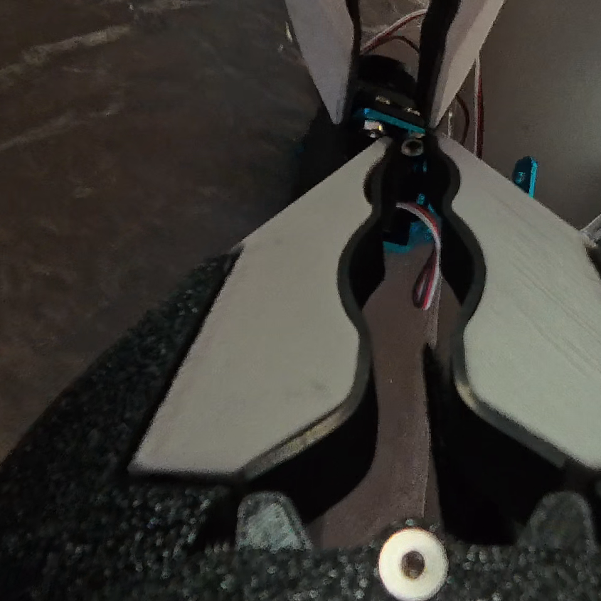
What's the camera depth reading for the surface at (x=496, y=591)? Tell me briefly.
Approximately 2.1 inches.
What is the direct line distance between the surface at (x=191, y=239) and the surface at (x=496, y=591)? Tell me briefly.
It's about 5.9 inches.
Check if the surface at (x=191, y=239) is closer to camera than the surface at (x=467, y=190). (Y/N)
N.
